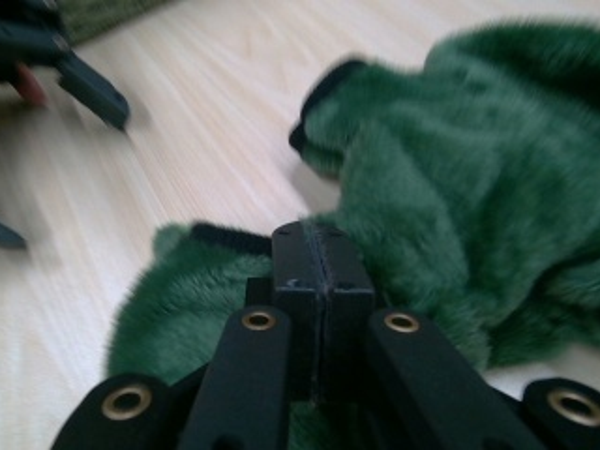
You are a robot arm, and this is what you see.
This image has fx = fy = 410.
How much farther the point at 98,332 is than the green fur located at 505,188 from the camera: 0.037 m.
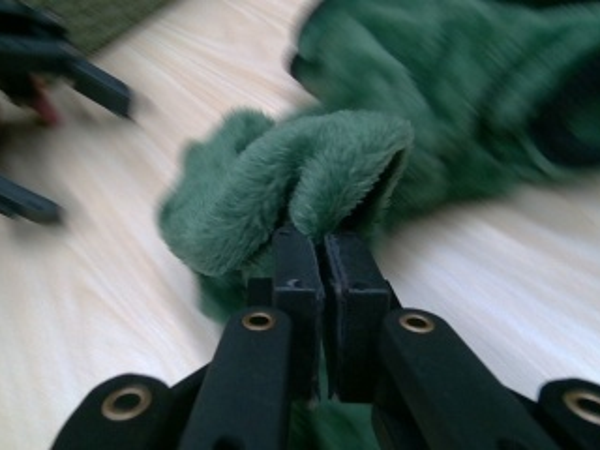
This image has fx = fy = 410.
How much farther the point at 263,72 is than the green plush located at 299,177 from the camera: 0.141 m.
